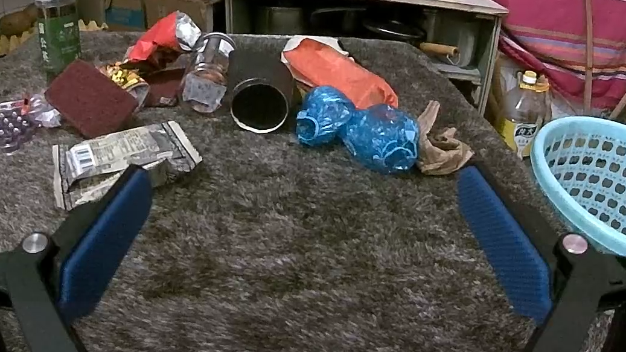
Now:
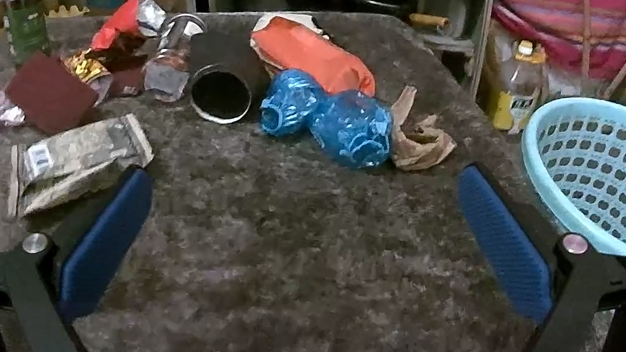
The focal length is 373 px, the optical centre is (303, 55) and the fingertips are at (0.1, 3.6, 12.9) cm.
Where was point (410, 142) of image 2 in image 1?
[436, 149]
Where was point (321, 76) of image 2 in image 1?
[350, 93]
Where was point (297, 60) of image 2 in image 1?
[326, 78]
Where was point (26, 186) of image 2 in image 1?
[70, 183]
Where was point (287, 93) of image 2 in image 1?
[322, 107]
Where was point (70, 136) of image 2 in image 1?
[113, 138]
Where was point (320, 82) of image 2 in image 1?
[350, 98]
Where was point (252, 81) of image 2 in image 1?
[289, 95]
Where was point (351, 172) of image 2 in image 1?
[382, 177]
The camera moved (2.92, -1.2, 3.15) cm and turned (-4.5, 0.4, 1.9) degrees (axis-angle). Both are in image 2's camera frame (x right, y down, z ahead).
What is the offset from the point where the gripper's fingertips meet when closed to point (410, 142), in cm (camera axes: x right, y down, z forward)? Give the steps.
In image 1: (436, 149)
Lens distortion: too large to triangulate
Estimated depth ≈ 24.7 cm
Right of the camera ≈ 7.5 cm
Down from the camera ≈ 6.0 cm
Offset = (right, down, depth) − fingertips = (7.5, 6.0, 24.7) − (0.1, 3.6, 12.9) = (7.4, 2.4, 11.8) cm
Between the fingers? no
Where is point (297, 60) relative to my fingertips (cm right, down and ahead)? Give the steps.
In image 1: (326, 78)
Lens distortion: small
Without the rotation = (326, 78) rotated by (4.5, -0.4, -1.9) degrees = (324, 48)
Shift in x = 324 − 297 = 27 px
Pixels from centre = 324 − 303 = 21 px
Depth = (focal length × move right − pixels from centre × move ahead) ÷ shift = (373 × 2.92 − 21 × 3.15) ÷ 27 = (1089.16 − 66.15) ÷ 27 = 1023.01 ÷ 27 = 37.9 cm
Right of the camera = (x − centre x) × depth ÷ focal length = (297 − 303) × 37.9 ÷ 373 = -0.6 cm
Down from the camera = (y − centre y) × depth ÷ focal length = (60 − 55) × 37.9 ÷ 373 = 0.5 cm
Offset = (right, down, depth) − fingertips = (-0.6, 0.5, 37.9) − (0.1, 3.6, 12.9) = (-0.7, -3.1, 25.0) cm
Between the fingers? no
